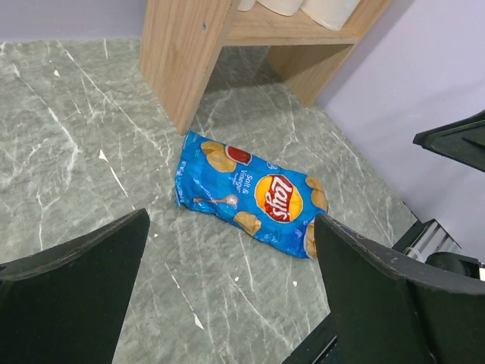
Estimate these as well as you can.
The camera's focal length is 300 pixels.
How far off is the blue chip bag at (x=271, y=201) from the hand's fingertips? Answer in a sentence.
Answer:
It measures 396 mm.
